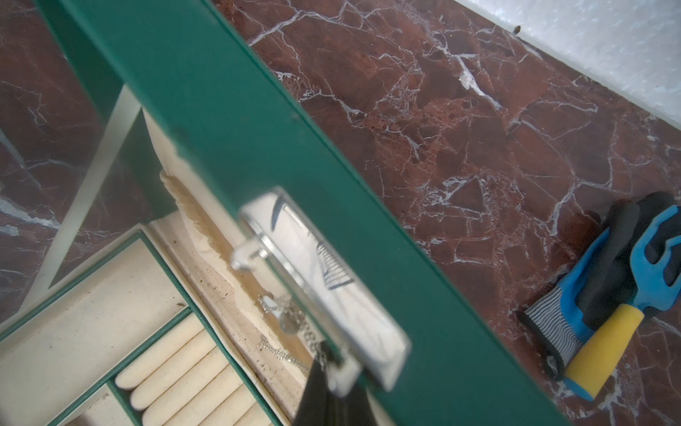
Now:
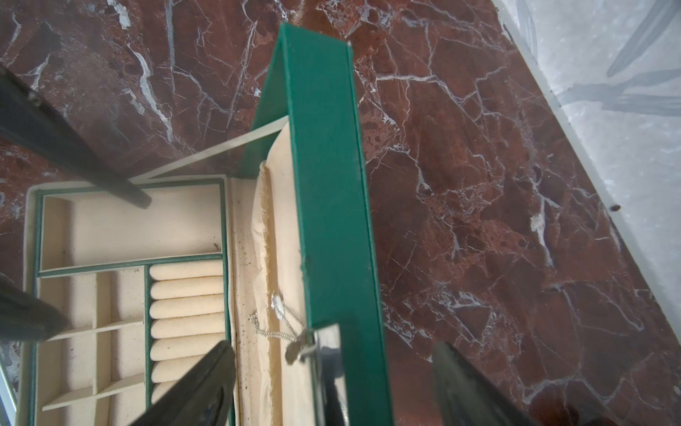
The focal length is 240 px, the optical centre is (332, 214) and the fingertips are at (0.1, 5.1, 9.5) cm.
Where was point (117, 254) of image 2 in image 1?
[69, 394]
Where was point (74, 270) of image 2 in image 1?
out of view
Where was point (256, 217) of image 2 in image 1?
[194, 237]
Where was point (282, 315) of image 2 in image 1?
[281, 310]
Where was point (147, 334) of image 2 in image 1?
out of view
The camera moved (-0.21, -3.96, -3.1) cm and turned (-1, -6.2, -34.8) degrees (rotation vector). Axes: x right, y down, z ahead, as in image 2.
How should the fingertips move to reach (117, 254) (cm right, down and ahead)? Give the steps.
Same point in image 1: (69, 394)
Lens distortion: small, but non-square pixels can throw off triangulation
Depth by eye: about 22.6 cm
Right of the camera: about -20.3 cm
Down from the camera: about 3.4 cm
Offset = (right, down, depth) - fingertips = (-20.3, 3.4, 22.6) - (0.1, 5.1, 9.5) = (-20.4, -1.7, 13.1) cm
Between the fingers? no
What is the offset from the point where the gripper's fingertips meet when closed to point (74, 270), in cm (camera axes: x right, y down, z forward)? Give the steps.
Same point in image 1: out of view, so can't triangulate
Depth by eye: about 20.4 cm
Right of the camera: about -22.1 cm
Down from the camera: about 4.4 cm
Offset = (right, down, depth) - fingertips = (-22.1, 4.4, 20.4) - (0.1, 5.1, 9.5) = (-22.2, -0.7, 10.9) cm
Between the fingers? no
